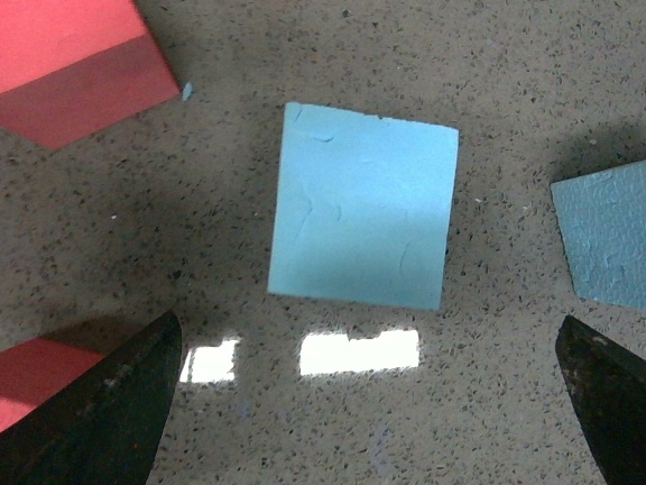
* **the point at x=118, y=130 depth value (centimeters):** 19
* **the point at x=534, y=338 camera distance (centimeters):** 22
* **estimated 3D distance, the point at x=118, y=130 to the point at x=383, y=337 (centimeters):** 15
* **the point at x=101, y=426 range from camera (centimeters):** 7
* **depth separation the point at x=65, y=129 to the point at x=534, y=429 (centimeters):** 4
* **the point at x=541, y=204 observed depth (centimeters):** 22
